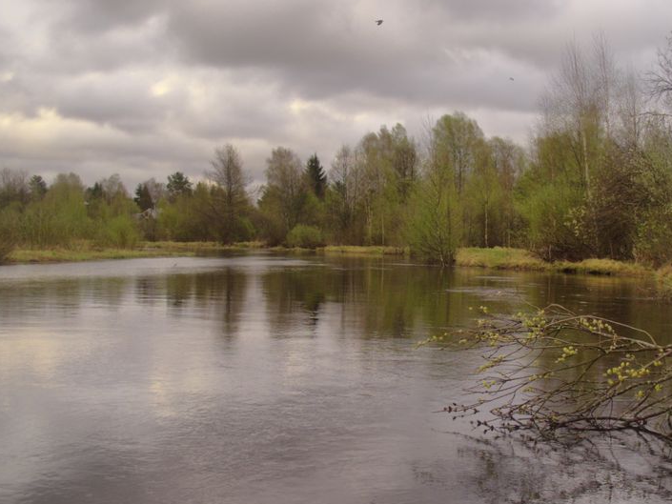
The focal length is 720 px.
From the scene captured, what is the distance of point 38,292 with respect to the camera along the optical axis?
23065 millimetres

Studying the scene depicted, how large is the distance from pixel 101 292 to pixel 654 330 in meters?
17.2

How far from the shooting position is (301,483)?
20.1ft

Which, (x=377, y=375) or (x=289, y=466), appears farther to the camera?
(x=377, y=375)

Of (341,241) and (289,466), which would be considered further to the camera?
(341,241)

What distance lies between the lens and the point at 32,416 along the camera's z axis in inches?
317

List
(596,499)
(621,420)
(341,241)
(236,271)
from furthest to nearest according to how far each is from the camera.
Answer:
(341,241)
(236,271)
(621,420)
(596,499)

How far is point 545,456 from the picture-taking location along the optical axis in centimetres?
687

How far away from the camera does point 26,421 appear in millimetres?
7858

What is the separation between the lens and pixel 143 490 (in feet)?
19.5

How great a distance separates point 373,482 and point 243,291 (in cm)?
1930

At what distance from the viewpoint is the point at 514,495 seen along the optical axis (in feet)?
19.2

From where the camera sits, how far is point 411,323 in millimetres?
16559

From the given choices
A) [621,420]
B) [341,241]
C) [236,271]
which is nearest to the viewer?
[621,420]

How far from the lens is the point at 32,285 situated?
26214 millimetres

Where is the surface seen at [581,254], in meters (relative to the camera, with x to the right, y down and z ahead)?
(13.03, 0.16, 37.94)

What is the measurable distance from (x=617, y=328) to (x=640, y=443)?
8.15 metres

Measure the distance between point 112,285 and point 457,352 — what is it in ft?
59.4

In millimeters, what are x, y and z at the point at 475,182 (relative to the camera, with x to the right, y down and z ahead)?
(10573, -5270, 54686)

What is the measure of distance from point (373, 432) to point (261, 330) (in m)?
7.85

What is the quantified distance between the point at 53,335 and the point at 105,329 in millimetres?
1286

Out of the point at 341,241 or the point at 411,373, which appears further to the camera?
the point at 341,241

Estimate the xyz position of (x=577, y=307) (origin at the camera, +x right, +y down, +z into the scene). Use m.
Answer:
(6.48, 1.49, 19.24)
